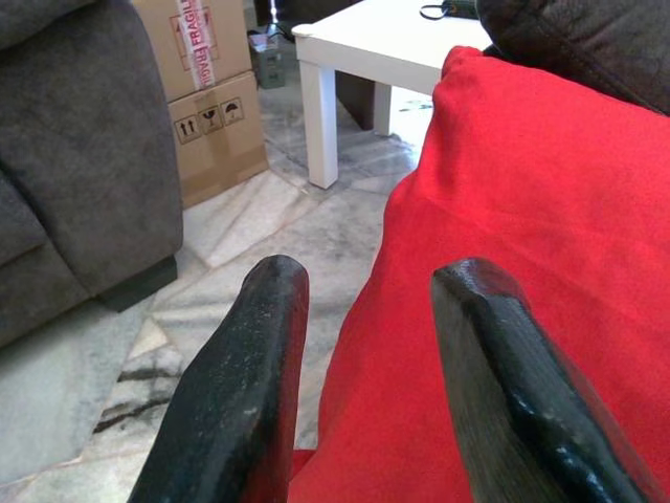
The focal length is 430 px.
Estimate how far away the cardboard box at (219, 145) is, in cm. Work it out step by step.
Physical span ~ 21.6 cm
Opposite edges: (211, 88), (226, 188)
Span in pixels = sqrt((226 - 211)**2 + (188 - 88)**2) = 101 px
Depth = focal length * physical span / span in pixels = 430 * 21.6 / 101 = 92.0 cm
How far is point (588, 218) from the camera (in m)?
0.226
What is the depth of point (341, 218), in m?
0.898
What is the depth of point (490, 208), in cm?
25.7
